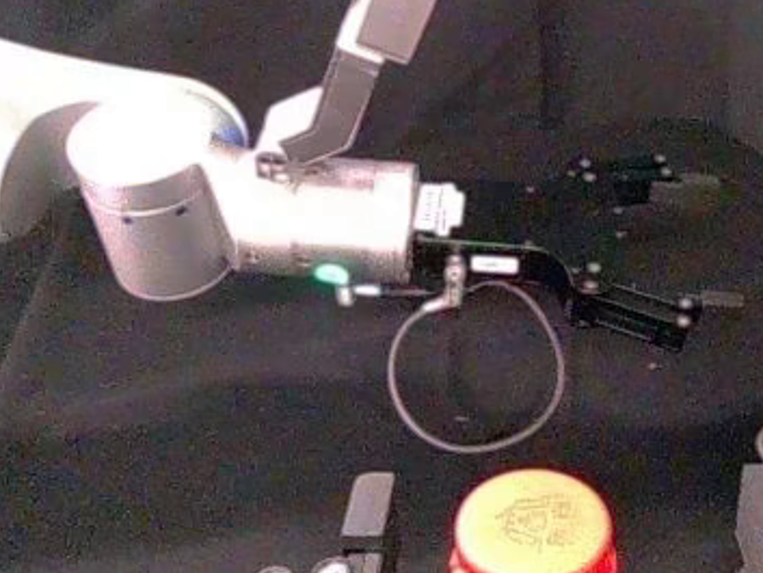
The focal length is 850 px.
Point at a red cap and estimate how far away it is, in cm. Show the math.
Pixel: (534, 565)
Edges: (450, 570), (617, 570)
Apparent size = 617 - 450 = 167 px
True size ~ 3.0 cm
Distance from the camera = focal length * true size / apparent size = 850 * 3.0 / 167 = 15.3 cm
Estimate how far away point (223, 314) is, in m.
0.544
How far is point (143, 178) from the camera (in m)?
0.356
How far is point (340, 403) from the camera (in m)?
0.462
